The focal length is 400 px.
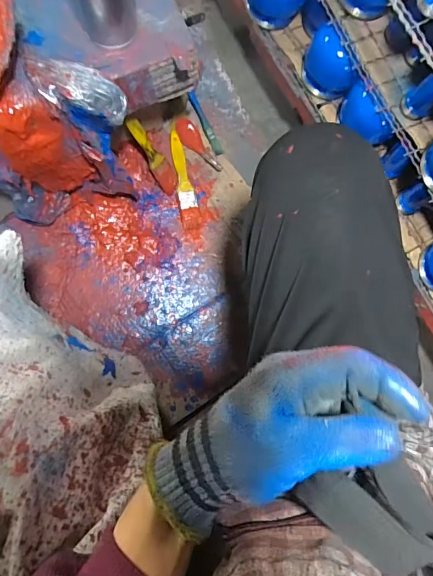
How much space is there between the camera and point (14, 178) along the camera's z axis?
52.6 cm

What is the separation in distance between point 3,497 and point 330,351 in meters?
0.26

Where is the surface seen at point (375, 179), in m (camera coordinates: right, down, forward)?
(0.132, -0.091, 0.332)

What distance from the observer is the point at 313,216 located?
329 millimetres

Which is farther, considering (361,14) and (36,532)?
(361,14)

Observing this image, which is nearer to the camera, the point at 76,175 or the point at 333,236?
the point at 333,236

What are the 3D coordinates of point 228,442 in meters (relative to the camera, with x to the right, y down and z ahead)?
(0.007, 0.084, 0.217)

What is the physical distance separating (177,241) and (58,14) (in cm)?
36.0

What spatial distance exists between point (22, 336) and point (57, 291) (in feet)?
1.09

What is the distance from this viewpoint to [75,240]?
2.277 feet

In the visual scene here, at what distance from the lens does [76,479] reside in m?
0.33

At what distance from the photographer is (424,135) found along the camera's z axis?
1.788 ft

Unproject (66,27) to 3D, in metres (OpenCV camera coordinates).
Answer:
(-0.180, -0.312, 0.478)

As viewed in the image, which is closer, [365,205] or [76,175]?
[365,205]

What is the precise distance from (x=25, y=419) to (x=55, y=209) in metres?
0.43

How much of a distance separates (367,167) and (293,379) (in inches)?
8.07

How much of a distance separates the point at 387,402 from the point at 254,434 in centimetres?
7.0

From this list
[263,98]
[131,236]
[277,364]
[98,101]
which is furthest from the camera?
[263,98]

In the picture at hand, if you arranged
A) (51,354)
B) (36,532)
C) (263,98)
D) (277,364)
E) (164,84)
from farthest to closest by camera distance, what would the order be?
(263,98), (164,84), (51,354), (36,532), (277,364)

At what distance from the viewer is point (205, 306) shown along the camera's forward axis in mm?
714

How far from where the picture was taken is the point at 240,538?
0.25 m

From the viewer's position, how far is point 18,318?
39.7 cm

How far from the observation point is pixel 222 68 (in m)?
0.78
